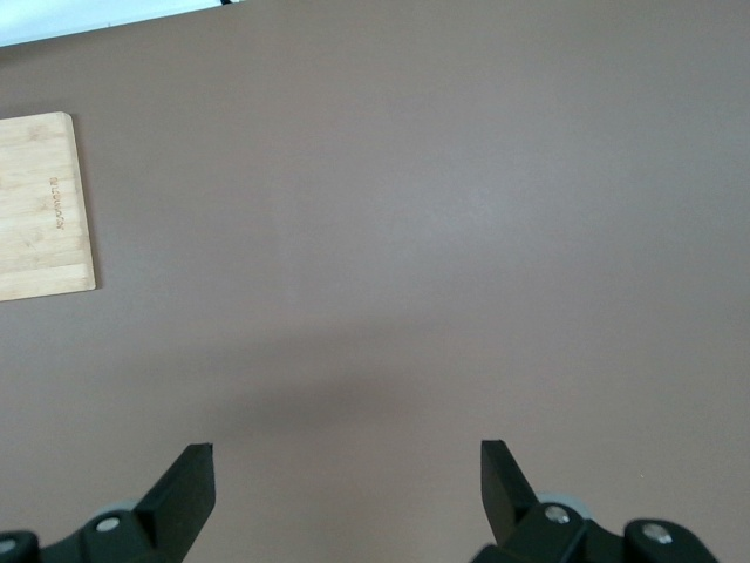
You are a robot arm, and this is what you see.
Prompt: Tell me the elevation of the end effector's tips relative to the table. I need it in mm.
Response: 442 mm.

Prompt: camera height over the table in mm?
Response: 601 mm.

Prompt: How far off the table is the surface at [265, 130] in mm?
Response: 0 mm.

